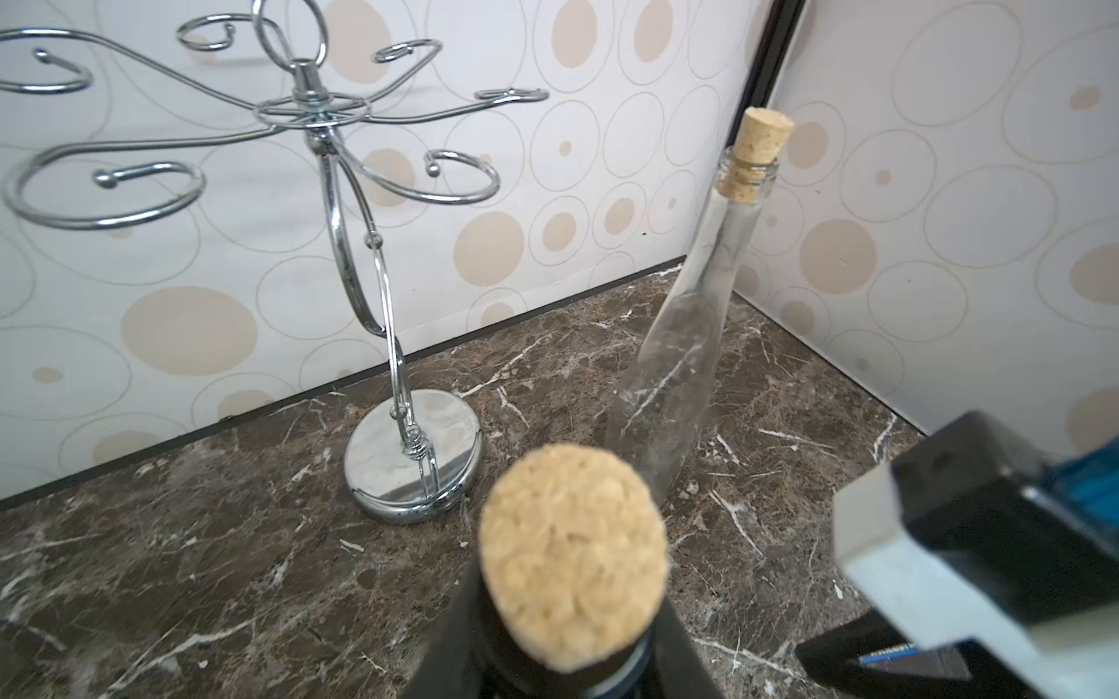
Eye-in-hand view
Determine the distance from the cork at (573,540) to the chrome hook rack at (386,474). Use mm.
About 379 mm, straight-line.
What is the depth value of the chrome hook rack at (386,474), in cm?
It's 39.1 cm away.
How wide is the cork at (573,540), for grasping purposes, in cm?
About 3.1 cm, judging by the image.
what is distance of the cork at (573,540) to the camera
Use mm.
65 mm or so.
